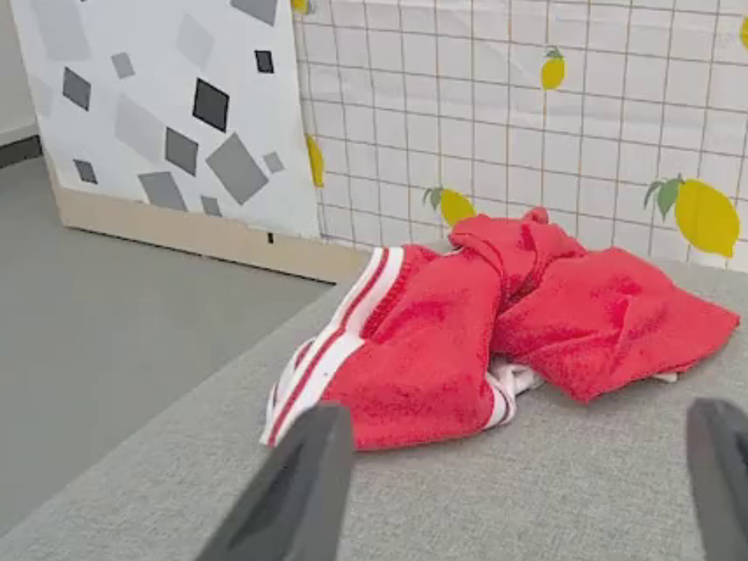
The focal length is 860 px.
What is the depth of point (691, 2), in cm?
92.8
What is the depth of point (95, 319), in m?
1.266
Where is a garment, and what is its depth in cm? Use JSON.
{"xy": [501, 314], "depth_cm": 38.9}
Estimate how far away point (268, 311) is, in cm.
126.9
